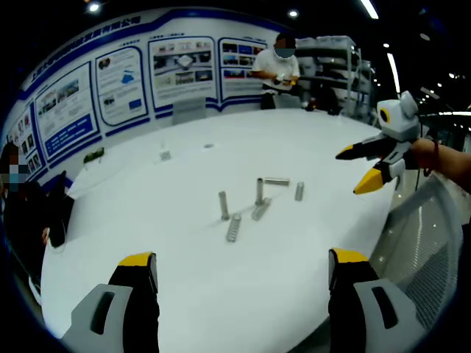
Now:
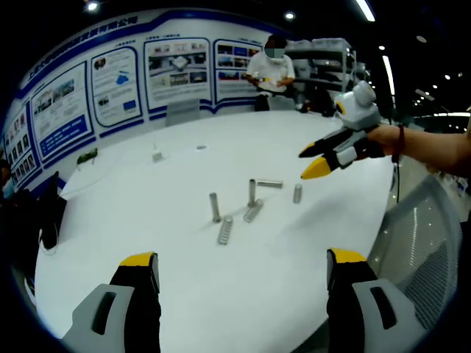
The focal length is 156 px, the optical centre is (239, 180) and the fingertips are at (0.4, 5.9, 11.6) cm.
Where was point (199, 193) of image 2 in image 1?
[207, 192]
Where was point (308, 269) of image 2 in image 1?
[312, 266]
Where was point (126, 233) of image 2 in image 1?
[131, 231]
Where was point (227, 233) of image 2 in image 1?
[236, 231]
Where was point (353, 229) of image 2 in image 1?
[356, 228]
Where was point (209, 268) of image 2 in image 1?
[217, 264]
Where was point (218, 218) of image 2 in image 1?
[227, 215]
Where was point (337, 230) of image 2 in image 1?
[340, 228]
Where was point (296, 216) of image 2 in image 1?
[301, 214]
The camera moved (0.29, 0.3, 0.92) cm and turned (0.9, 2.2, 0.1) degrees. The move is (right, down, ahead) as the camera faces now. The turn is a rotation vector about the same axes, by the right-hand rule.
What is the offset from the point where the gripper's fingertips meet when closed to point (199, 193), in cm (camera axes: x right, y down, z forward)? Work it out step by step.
Match in image 1: (207, 192)
Lens distortion: small
With the camera's turn undone = (207, 192) rotated by (-0.9, -2.2, -0.1) degrees = (201, 195)
Shift in x = 201 − 199 = 2 px, too small to triangulate
Estimated depth ≈ 34.4 cm
Right of the camera ≈ -9.0 cm
Down from the camera ≈ 3.1 cm
From the fingertips = (right, down, depth) − fingertips = (-9.0, 3.1, 34.4) − (0.4, 5.9, 11.6) = (-9.4, -2.8, 22.8) cm
Between the fingers? no
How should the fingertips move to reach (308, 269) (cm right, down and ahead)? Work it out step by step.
Match in image 1: (312, 266)
Lens distortion: too large to triangulate
Estimated depth ≈ 18.3 cm
Right of the camera ≈ 10.0 cm
Down from the camera ≈ 13.0 cm
From the fingertips = (right, down, depth) − fingertips = (10.0, 13.0, 18.3) − (0.4, 5.9, 11.6) = (9.6, 7.1, 6.7) cm
Between the fingers? no
